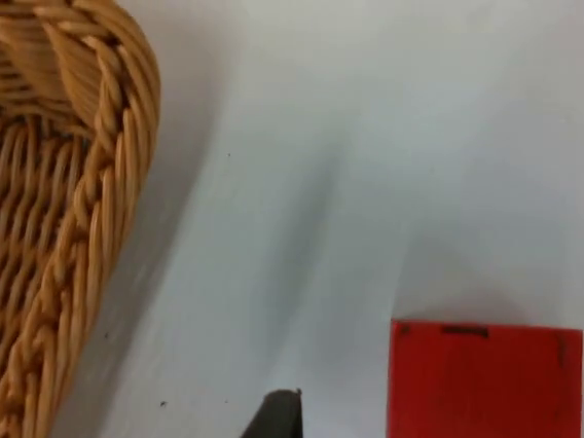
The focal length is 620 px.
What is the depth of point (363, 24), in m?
0.228
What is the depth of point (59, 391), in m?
0.165
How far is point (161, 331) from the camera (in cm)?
22.5
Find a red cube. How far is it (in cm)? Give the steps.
Position in the image: (483, 406)
Edge pixels: (387, 406), (580, 409)
Size in pixels = sqrt((580 - 387)^2 + (409 - 406)^2) = 193 px
Real size ≈ 4.9 cm
Distance = focal length * real size / size in pixels = 620 * 4.9 / 193 = 15.7 cm
